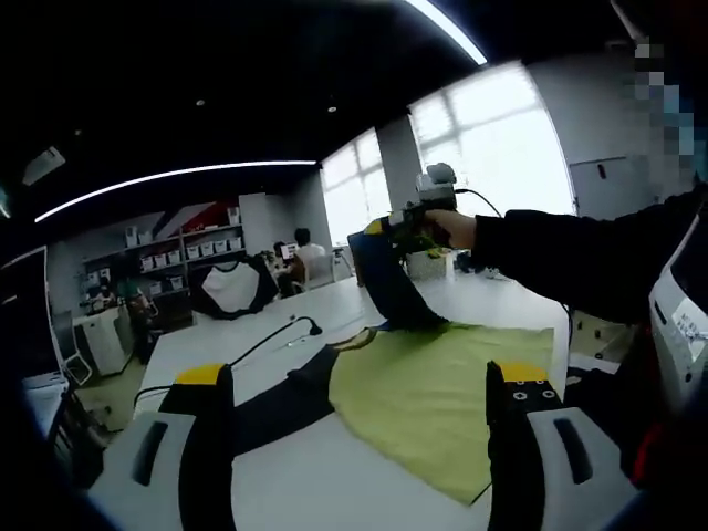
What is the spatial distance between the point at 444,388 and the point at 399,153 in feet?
10.360

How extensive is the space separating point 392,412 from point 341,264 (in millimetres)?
3077

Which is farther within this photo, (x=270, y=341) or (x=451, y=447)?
(x=270, y=341)

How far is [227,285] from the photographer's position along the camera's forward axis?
102.9cm

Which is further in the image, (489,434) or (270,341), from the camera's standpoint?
(270,341)

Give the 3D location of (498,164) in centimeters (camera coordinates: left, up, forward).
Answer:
(-145.8, 104.7, 201.6)

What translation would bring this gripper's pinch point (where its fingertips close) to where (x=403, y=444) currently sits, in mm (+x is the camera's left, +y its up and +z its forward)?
(-50, -162, 82)

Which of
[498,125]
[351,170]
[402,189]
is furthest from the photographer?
[351,170]

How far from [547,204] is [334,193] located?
3584mm

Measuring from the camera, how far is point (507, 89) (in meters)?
1.583

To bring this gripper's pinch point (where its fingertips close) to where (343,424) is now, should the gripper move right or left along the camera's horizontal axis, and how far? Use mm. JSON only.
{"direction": "left", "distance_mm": 23}

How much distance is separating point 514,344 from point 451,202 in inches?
11.27

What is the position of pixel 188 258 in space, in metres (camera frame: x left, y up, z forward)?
(3.604, 0.080, 3.839)

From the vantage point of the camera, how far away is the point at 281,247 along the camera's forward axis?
3465 millimetres

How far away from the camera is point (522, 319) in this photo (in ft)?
1.417

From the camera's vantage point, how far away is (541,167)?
165.7 cm

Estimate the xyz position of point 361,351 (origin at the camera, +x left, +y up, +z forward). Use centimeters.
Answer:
(0.2, -19.0, 47.1)

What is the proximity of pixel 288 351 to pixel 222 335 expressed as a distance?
0.344m

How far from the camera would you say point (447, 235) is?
366mm

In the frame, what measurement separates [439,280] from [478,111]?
2250mm

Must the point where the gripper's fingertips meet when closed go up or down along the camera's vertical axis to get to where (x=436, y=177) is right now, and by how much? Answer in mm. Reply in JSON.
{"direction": "up", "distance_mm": 195}

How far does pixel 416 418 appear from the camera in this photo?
245 millimetres

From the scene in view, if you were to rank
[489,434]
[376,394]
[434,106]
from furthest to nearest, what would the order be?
[434,106]
[376,394]
[489,434]

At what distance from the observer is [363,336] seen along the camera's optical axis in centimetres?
53.5

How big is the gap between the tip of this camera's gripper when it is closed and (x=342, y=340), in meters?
0.451

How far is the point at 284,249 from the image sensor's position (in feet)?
11.251

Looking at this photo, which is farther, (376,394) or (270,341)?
(270,341)
